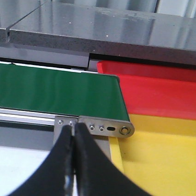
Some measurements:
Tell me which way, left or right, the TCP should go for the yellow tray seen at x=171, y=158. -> Right
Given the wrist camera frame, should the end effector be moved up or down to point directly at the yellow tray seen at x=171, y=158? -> Down
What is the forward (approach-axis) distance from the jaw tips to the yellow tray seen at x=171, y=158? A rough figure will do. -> About 196 mm
